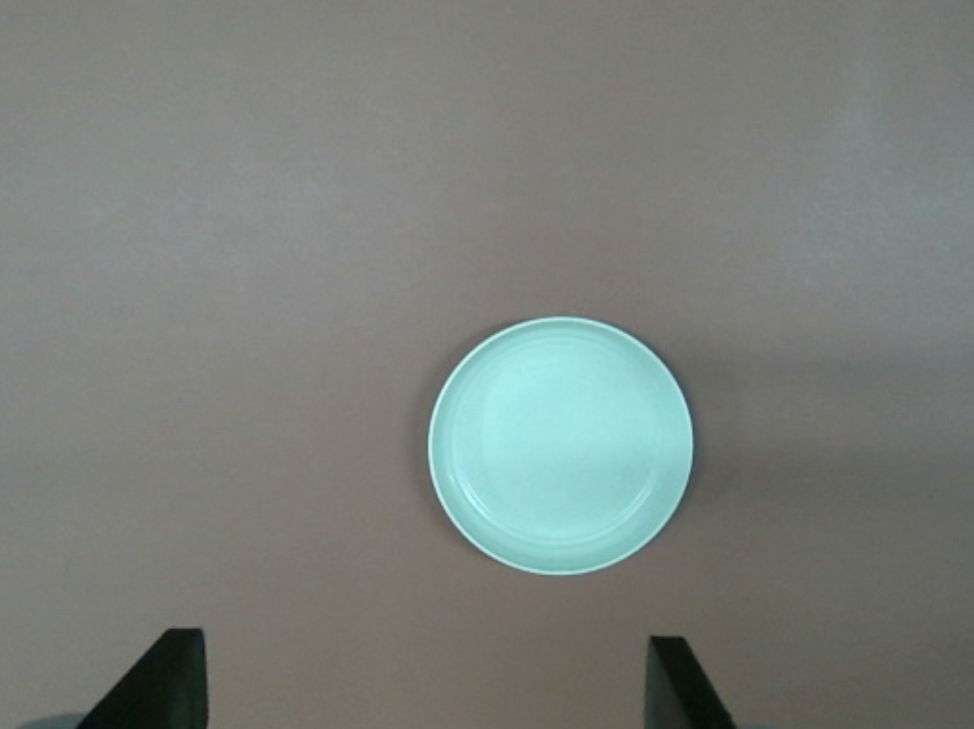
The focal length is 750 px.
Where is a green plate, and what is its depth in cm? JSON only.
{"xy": [560, 425], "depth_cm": 58.5}
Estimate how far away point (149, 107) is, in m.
0.561
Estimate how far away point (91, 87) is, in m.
0.560
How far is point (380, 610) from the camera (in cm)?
61.3
